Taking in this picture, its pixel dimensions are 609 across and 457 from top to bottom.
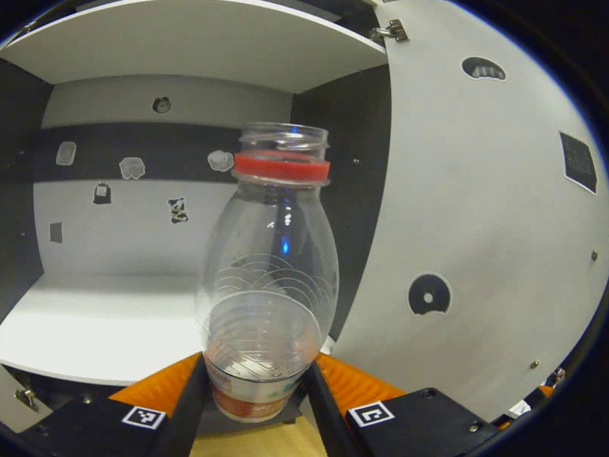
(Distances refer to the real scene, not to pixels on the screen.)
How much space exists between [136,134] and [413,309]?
492 mm

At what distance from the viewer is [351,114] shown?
0.292m

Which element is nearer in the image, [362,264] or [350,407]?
[350,407]

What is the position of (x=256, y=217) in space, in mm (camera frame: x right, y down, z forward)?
(-15, -4, 76)

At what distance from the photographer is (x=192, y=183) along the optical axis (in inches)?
15.57

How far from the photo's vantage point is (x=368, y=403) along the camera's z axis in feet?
0.249

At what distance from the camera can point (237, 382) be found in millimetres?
84

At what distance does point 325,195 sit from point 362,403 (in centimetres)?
31.0

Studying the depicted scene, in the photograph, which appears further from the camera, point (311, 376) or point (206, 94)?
point (206, 94)

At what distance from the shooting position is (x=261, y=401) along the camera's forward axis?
95 millimetres

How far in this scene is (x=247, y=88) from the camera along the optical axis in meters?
0.389

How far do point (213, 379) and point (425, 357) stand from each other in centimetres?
18.4

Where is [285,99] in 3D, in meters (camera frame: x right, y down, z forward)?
(-0.025, -0.305, 0.432)

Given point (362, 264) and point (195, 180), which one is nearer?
point (362, 264)

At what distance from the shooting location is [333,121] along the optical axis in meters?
0.329

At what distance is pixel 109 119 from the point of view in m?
0.277

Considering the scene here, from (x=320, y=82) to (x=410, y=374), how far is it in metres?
0.485

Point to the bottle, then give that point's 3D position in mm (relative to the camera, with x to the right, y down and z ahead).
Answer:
(266, 267), at (-12, 15, 76)
